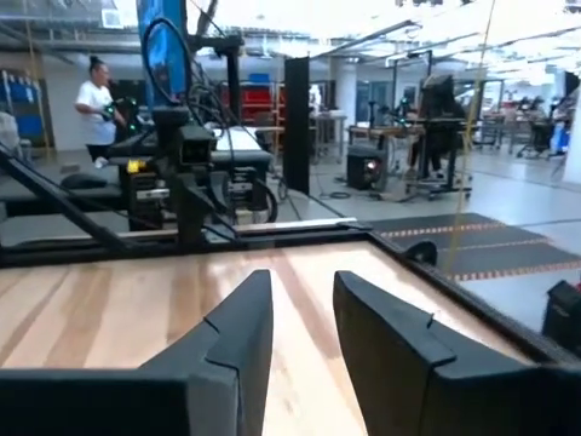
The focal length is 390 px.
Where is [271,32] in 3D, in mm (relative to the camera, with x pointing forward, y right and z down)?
(5371, -264, -2539)

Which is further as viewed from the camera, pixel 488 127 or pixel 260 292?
pixel 488 127

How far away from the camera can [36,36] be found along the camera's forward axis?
481.7 centimetres

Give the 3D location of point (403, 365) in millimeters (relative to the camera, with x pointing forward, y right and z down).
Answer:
(66, 19, 24)

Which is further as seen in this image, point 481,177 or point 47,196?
point 481,177

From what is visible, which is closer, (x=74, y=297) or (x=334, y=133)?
(x=74, y=297)

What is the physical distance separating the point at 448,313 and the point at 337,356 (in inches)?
7.73

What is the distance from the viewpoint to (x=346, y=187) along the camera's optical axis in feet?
17.65

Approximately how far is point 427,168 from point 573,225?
172.7cm

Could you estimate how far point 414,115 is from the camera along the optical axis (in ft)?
16.98

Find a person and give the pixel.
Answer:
(102, 90)

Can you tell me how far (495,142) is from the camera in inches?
241.35

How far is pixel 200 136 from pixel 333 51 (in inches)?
216.62

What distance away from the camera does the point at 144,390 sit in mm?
35

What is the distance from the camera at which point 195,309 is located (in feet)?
1.77

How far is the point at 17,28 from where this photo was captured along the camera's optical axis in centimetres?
475.7

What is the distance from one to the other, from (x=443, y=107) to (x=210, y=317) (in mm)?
5579

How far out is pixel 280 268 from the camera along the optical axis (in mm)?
690
